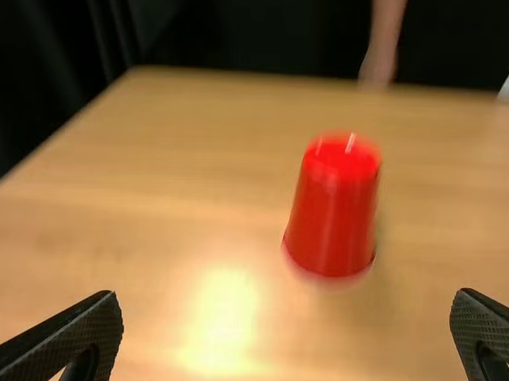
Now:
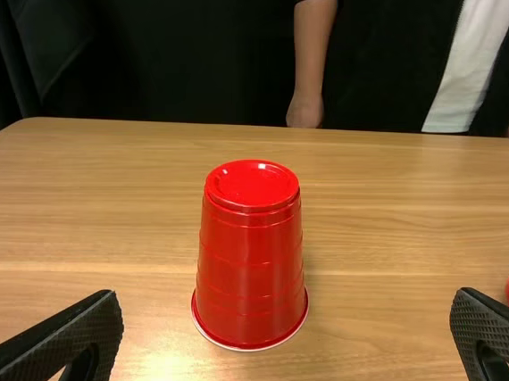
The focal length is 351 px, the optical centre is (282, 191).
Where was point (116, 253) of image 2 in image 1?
[221, 198]
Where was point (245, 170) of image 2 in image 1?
[335, 144]
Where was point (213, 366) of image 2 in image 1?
[299, 292]
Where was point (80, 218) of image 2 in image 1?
[190, 165]
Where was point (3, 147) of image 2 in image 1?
[121, 97]
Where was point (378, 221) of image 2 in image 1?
[445, 186]
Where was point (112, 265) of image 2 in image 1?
[218, 207]
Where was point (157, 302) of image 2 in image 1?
[255, 239]
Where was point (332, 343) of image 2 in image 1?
[393, 287]
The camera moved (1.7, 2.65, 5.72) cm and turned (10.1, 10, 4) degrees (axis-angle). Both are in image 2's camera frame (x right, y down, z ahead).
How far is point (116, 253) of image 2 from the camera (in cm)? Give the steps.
In image 1: (221, 198)
Lens distortion: small
Corrected for the turn = (221, 198) rotated by (-10.1, -10, -4) degrees = (156, 270)
Parallax in x = 156 − 116 = 40 px
Pixels from centre = 156 − 282 = -126 px
Depth = (focal length × move right − pixels from centre × move ahead) / parallax = (351 × 1.7 − (-126) × 5.72) / 40 = (596.7 − (-720.72)) / 40 = 1317.42 / 40 = 32.9 cm
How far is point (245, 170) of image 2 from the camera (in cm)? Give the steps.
In image 1: (335, 144)
Lens distortion: small
Corrected for the turn = (335, 144) rotated by (-10.1, -10, -4) degrees = (272, 205)
Parallax in y = 205 − 170 = 35 px
Pixels from centre = 205 − 191 = 14 px
Depth = (focal length × move down − pixels from centre × move ahead) / parallax = (351 × 2.65 − 14 × 5.72) / 35 = (930.15 − 80.08) / 35 = 850.07 / 35 = 24.3 cm
